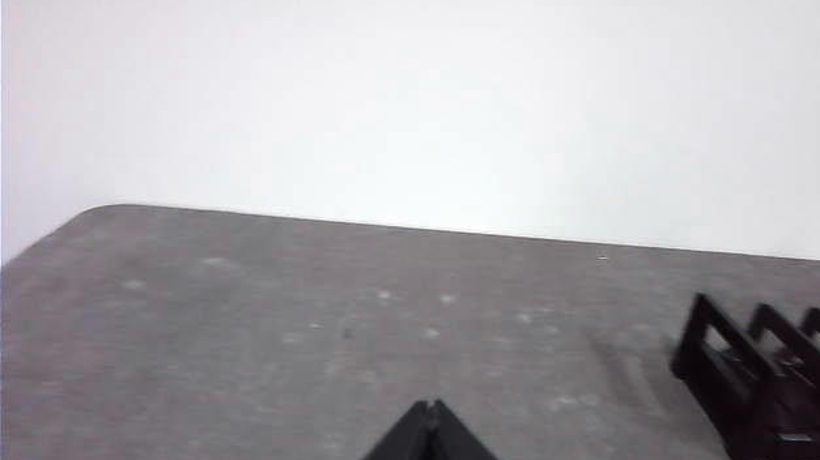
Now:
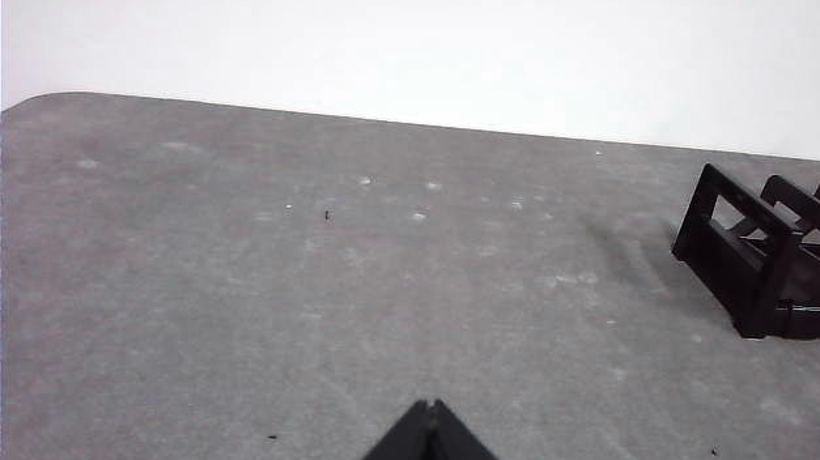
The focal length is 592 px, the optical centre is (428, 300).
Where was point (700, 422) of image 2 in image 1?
out of view
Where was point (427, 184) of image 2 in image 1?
[441, 297]
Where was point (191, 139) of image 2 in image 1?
[226, 254]
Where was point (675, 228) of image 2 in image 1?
[674, 342]
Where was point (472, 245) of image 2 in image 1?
[481, 364]
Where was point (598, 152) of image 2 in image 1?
[604, 256]
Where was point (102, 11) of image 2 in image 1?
[150, 136]
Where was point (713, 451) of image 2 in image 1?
out of view
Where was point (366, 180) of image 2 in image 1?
[386, 294]
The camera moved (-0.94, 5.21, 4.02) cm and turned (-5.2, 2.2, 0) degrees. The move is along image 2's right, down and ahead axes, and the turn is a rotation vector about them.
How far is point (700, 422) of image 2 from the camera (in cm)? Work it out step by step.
In image 1: out of view, so can't triangulate
Estimated depth ~ 31.8 cm
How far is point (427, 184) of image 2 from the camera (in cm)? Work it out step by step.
In image 1: (441, 297)
Lens distortion: small
Without the rotation = (441, 297) rotated by (5.2, -2.2, 0) degrees = (418, 243)
Shift in y = 243 - 184 = 59 px
Pixels from centre = 243 - 300 = -57 px
Depth = (focal length * move down - pixels from centre * move ahead) / shift = (592 * 5.21 - (-57) * 4.02) / 59 = (3084.32 - (-229.14)) / 59 = 3313.46 / 59 = 56.2 cm
